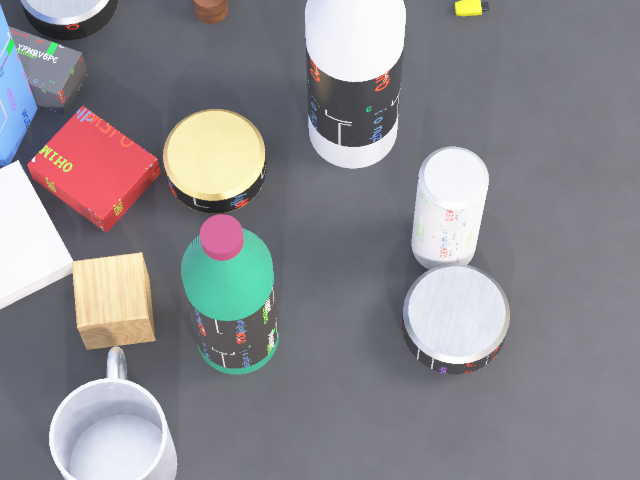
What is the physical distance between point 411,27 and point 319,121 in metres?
0.16

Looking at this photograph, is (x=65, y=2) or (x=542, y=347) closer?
(x=542, y=347)

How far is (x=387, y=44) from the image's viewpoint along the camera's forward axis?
1.20 m

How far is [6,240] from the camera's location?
1319 mm

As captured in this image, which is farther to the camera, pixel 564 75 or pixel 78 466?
pixel 564 75

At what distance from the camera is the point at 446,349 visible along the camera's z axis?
126.3 centimetres

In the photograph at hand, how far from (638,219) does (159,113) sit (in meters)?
0.42

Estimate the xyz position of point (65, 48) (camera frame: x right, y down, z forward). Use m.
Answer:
(-0.217, -0.163, 1.371)

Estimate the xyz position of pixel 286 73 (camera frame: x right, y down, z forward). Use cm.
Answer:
(-2.9, -14.5, 140.3)

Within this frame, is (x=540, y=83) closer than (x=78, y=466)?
No

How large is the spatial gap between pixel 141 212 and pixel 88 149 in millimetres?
68

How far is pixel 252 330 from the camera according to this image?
1212 mm

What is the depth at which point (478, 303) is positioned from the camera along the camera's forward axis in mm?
1278

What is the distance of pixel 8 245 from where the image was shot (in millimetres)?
1317

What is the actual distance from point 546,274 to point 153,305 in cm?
32.4

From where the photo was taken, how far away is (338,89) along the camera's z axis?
1243 mm

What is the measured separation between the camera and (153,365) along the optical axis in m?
1.30
